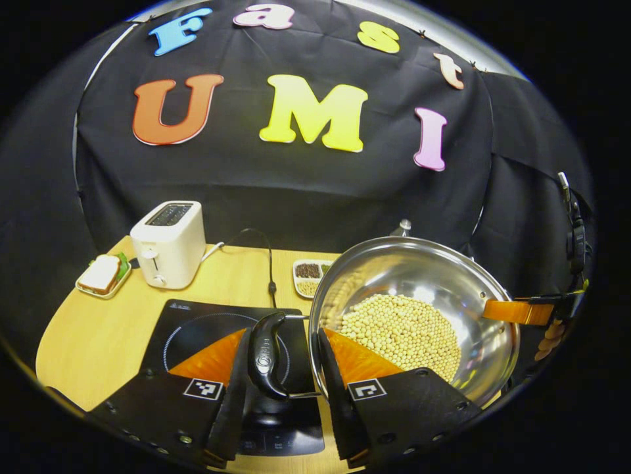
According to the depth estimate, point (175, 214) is 15.9 inches from the camera.
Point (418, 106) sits 22.6 inches from the camera.
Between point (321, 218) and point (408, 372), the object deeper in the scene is point (321, 218).
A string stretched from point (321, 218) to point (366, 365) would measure 25.8 inches.
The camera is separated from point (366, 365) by 3.5 inches.
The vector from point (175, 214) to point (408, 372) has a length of 20.1 inches.
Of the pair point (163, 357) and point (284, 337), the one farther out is point (284, 337).
